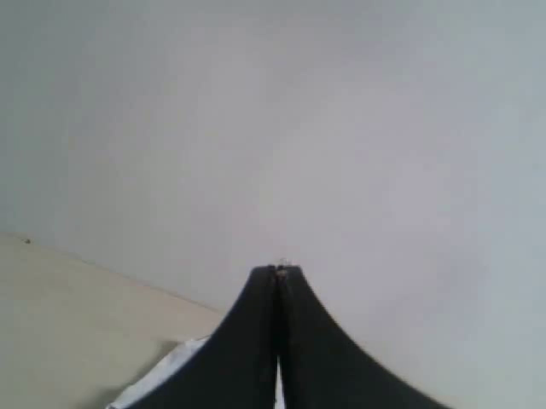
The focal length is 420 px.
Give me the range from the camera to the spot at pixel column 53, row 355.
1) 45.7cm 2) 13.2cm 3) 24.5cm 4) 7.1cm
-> 1
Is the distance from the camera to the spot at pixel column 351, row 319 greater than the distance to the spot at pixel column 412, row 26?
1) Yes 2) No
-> 1
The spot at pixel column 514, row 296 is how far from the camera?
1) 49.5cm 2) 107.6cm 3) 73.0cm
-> 3
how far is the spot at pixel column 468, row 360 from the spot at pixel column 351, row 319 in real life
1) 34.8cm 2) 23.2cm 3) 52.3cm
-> 2
